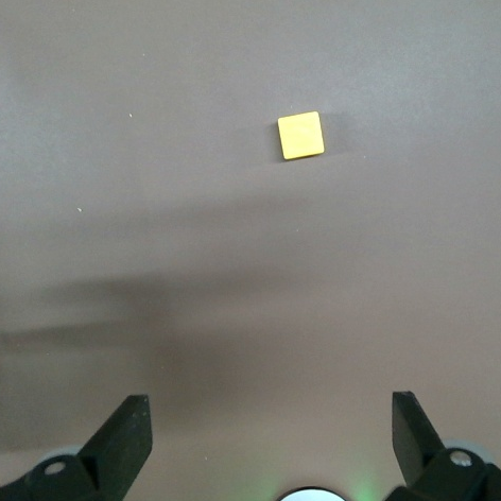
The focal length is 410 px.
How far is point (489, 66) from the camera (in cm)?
51.7
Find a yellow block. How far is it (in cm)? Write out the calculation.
Pixel: (299, 131)
Opposite edges: (297, 115), (304, 156)
Size in the image = sqrt((304 - 297)^2 + (156 - 115)^2) = 42 px
True size ≈ 5.0 cm
Depth = focal length * true size / size in the image = 410 * 5.0 / 42 = 48.8 cm
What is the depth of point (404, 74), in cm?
52.2
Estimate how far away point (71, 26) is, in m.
0.52
